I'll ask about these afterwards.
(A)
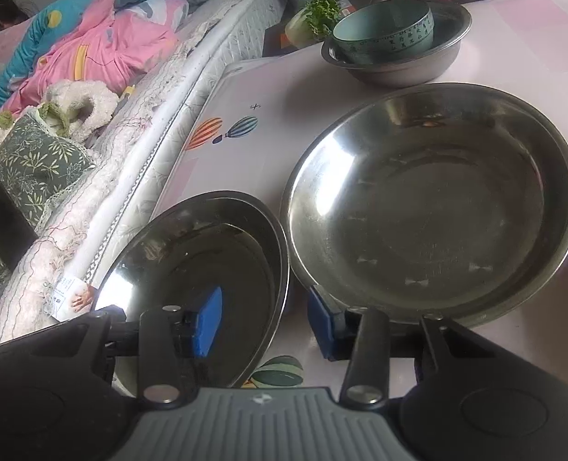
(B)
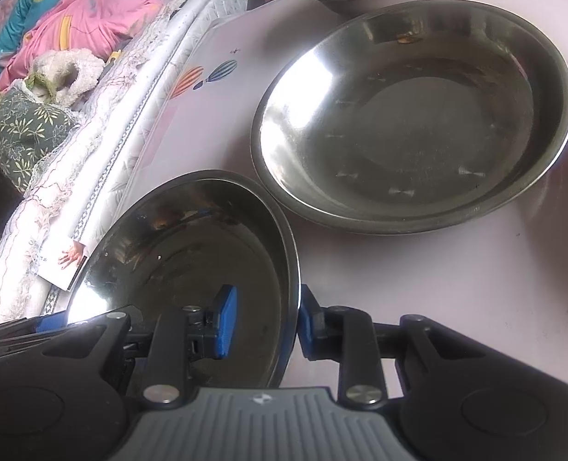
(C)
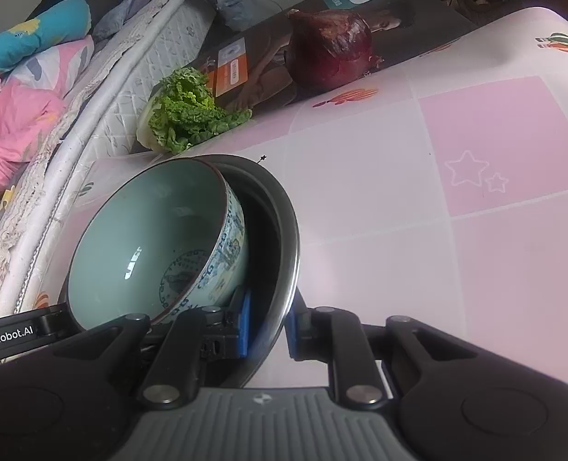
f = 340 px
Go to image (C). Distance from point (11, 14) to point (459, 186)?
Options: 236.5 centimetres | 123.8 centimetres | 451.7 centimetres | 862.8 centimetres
236.5 centimetres
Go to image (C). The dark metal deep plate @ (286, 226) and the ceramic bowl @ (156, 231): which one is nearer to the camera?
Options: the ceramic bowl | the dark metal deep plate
the dark metal deep plate
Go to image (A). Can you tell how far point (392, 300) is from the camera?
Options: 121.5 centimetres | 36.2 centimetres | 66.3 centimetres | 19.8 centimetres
19.8 centimetres
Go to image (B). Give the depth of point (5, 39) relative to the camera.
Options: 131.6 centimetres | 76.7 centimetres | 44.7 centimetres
76.7 centimetres
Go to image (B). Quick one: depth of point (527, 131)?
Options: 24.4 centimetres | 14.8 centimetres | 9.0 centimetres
14.8 centimetres
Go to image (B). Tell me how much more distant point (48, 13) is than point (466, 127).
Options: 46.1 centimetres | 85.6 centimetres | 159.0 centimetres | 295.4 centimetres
46.1 centimetres
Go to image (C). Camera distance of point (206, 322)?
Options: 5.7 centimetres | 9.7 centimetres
9.7 centimetres
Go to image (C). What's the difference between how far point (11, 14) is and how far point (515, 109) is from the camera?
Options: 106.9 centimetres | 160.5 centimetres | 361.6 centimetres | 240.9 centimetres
106.9 centimetres
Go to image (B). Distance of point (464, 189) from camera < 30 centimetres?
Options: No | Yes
Yes
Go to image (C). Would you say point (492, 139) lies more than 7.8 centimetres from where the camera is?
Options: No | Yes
Yes
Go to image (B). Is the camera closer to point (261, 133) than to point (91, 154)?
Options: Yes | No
Yes
